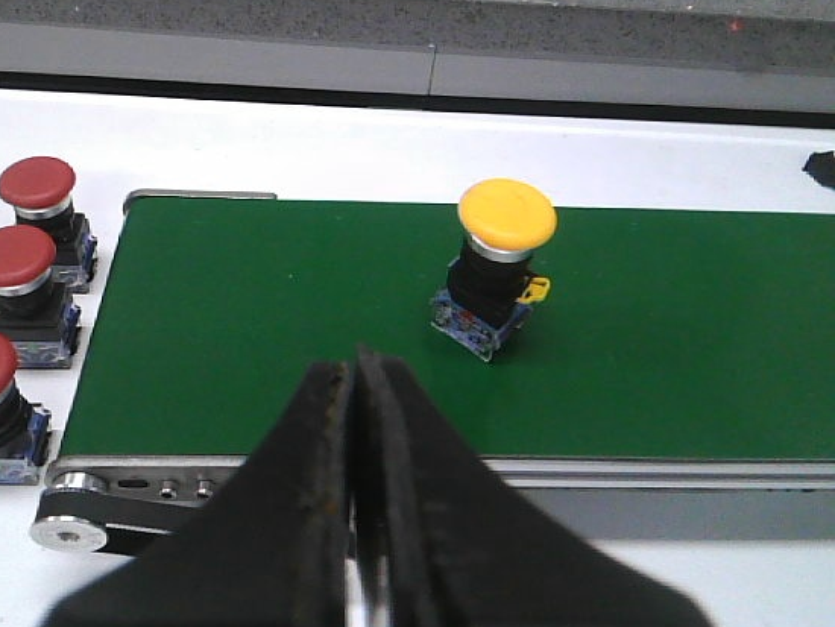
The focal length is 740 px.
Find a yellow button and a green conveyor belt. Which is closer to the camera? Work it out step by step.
Yellow button: at (509, 214), depth ≈ 28.4 cm
Green conveyor belt: at (680, 336), depth ≈ 34.5 cm
Depths: 28.4 < 34.5
Answer: yellow button
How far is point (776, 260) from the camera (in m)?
0.385
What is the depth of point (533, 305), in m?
0.353
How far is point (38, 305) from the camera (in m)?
0.367
